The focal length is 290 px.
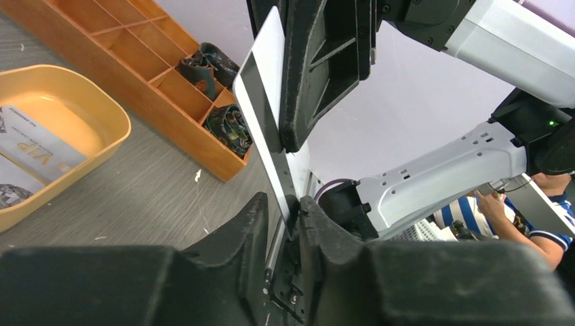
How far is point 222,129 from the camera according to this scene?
16.75 inches

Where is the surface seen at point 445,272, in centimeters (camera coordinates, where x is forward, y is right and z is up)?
(3.2, 1.8, -1.2)

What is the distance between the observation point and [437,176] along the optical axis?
36.1 centimetres

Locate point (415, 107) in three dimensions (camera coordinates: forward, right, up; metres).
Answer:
(0.643, 0.283, 0.126)

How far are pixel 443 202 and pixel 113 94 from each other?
1.503 feet

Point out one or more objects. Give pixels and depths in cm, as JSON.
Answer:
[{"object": "orange oval tray", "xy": [102, 108], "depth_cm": 32.1}, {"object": "whitish credit card", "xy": [270, 102], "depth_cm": 10.9}]

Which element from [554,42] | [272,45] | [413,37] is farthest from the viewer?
[554,42]

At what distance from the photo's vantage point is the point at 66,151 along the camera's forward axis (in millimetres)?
283

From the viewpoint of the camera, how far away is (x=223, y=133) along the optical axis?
1.401ft

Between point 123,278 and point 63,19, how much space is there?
1.426ft

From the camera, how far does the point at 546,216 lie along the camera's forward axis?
87.3 cm

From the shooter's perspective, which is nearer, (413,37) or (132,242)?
(413,37)

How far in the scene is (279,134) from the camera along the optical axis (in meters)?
0.115

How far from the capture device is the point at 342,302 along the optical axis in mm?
44

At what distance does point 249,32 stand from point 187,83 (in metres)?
0.227

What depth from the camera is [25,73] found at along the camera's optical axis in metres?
0.269

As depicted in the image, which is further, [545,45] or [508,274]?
[545,45]

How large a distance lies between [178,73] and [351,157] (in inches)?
17.38
